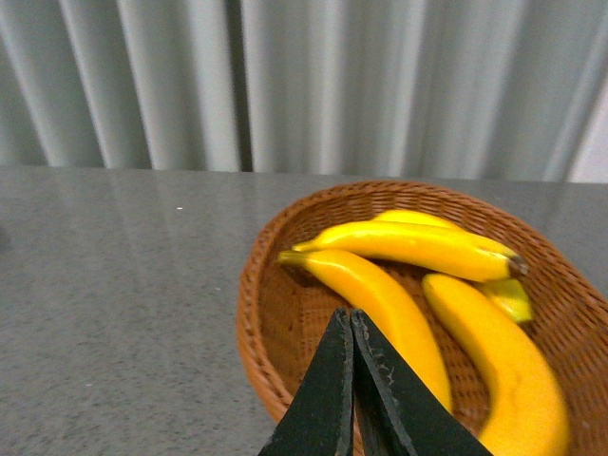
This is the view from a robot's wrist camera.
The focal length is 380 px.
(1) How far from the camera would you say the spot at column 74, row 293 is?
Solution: ~14.2 inches
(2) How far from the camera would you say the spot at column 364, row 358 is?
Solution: ~3.0 inches
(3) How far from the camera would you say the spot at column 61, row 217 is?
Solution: ~19.4 inches
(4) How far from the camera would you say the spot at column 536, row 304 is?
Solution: ~12.2 inches
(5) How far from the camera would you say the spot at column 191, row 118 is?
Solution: ~25.2 inches
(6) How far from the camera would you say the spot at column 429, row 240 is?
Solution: ~12.9 inches
